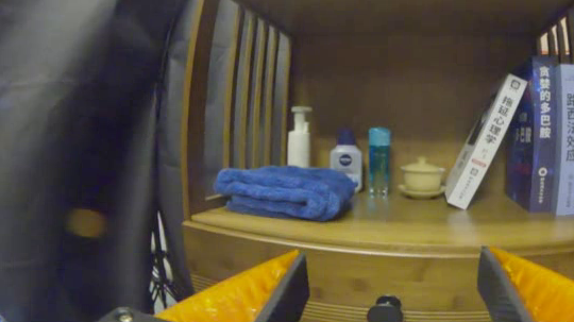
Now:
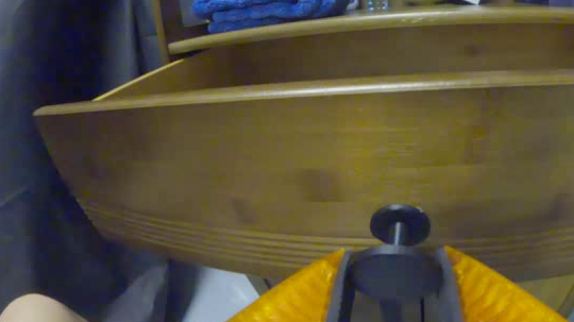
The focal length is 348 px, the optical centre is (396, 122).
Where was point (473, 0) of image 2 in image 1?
[462, 205]
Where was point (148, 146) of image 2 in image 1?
out of view
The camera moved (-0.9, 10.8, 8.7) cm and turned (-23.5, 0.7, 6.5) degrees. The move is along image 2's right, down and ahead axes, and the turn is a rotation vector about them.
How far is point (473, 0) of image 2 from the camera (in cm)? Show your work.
Match in image 1: (462, 205)
Lens distortion: too large to triangulate
Estimated depth ~ 46.1 cm
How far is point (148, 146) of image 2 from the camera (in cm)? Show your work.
Match in image 1: out of view, so can't triangulate
Estimated depth ~ 15.0 cm
